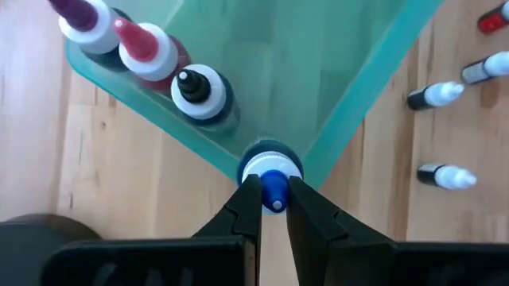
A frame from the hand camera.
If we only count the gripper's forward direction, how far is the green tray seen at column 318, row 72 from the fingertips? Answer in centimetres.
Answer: 14.5 centimetres
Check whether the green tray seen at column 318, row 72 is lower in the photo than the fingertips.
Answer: no
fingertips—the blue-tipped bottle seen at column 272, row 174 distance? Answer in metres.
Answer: 0.008 metres
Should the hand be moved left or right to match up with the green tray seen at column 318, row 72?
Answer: right
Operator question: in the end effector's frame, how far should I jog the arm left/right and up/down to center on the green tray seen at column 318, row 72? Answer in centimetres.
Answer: 4.6 centimetres right, then 3.8 centimetres up
